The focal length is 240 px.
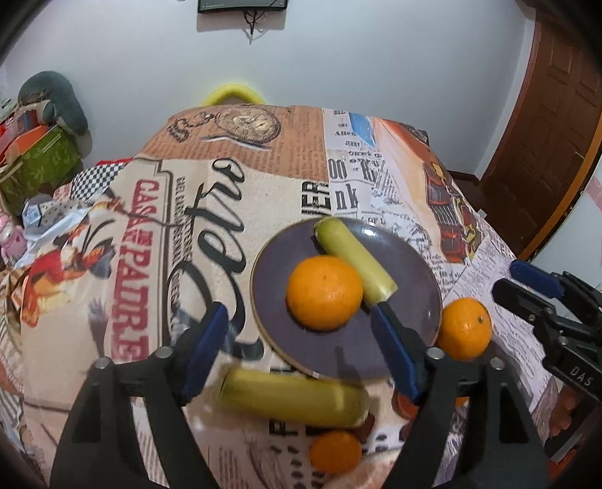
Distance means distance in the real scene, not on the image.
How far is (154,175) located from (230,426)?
0.335m

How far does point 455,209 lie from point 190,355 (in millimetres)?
445

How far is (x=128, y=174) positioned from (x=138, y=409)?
29.9 centimetres

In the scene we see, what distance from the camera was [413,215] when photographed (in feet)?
1.069

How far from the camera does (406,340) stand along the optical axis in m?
0.081

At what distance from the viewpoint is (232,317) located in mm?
196

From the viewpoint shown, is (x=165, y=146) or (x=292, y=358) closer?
(x=292, y=358)

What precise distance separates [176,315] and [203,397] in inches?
3.13

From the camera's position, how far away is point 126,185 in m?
0.253

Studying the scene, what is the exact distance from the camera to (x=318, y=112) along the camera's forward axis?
49.4cm

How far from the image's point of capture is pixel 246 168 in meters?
0.330

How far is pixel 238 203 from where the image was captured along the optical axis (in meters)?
0.289

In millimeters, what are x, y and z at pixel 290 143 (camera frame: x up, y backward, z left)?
(186, -404, 20)

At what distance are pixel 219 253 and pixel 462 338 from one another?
10.07 inches

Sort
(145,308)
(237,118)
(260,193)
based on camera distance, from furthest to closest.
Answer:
(237,118)
(260,193)
(145,308)

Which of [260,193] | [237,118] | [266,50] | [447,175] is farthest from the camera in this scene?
[266,50]

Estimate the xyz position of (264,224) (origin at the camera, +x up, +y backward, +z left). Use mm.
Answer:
(24, -282, 44)

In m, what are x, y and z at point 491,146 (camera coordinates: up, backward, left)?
(0.874, -1.450, -1.701)

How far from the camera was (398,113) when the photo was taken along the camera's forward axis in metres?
1.205

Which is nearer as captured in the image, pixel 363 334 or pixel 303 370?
pixel 303 370

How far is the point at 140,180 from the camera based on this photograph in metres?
0.274

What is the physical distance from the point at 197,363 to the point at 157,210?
261 mm

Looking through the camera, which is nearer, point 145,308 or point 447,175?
point 145,308
